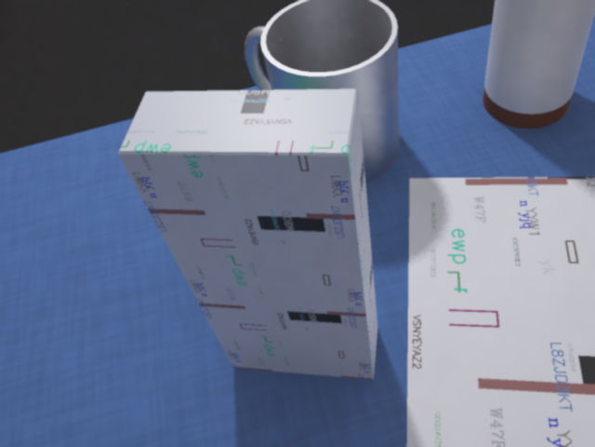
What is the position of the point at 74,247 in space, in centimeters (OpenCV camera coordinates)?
(-16.6, 1.8, 44.5)

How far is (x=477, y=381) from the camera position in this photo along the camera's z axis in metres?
0.339

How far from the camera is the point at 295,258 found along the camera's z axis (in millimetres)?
258

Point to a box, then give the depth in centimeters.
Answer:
[265, 221], 24.0 centimeters

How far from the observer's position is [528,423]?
0.321m

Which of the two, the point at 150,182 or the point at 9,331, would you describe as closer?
the point at 150,182

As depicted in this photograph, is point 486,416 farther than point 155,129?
Yes

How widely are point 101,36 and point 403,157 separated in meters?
1.820

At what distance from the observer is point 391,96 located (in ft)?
1.315

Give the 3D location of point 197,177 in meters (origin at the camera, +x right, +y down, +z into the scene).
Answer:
(-0.037, -0.017, 0.224)

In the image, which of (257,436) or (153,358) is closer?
(257,436)

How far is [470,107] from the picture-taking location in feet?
1.556

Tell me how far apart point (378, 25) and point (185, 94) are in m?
0.219

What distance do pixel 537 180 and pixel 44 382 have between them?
35.7cm

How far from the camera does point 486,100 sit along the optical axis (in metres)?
0.464

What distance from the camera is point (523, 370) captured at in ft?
1.113

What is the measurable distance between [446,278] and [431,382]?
0.071 m

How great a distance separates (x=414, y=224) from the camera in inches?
16.23
